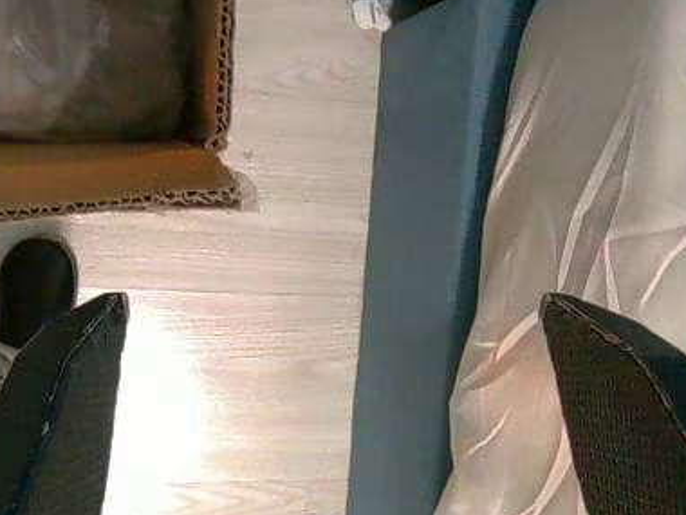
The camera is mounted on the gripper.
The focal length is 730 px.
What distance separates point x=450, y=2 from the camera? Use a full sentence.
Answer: Point x=450, y=2 lies at roughly 53.0 cm from the camera.
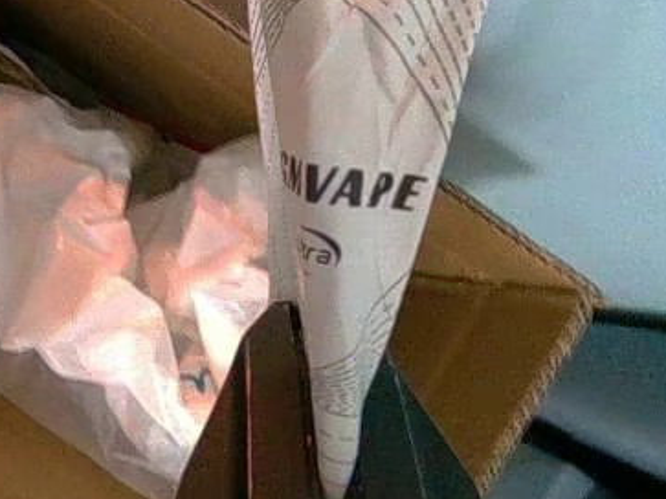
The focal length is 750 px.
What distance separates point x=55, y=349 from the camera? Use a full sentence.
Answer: Point x=55, y=349 lies at roughly 25.0 cm from the camera.
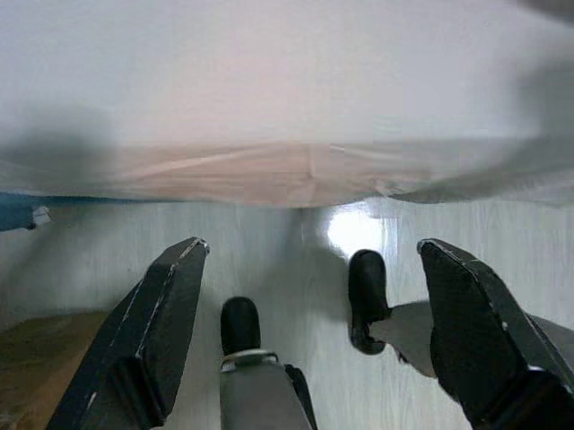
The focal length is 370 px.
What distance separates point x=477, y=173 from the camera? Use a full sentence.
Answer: Point x=477, y=173 lies at roughly 29.8 cm from the camera.
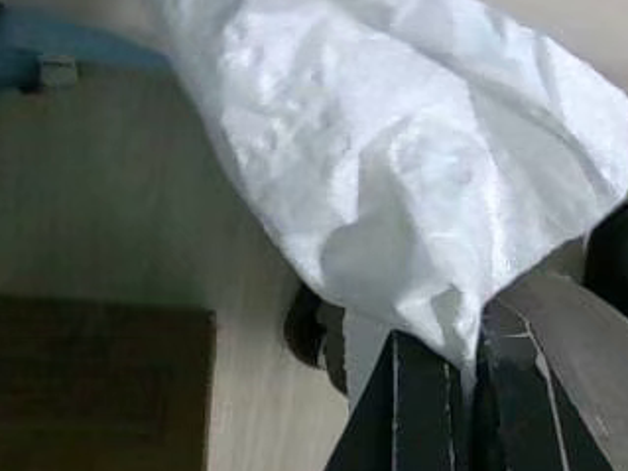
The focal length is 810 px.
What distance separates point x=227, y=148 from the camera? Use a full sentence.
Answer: Point x=227, y=148 lies at roughly 9.9 cm from the camera.
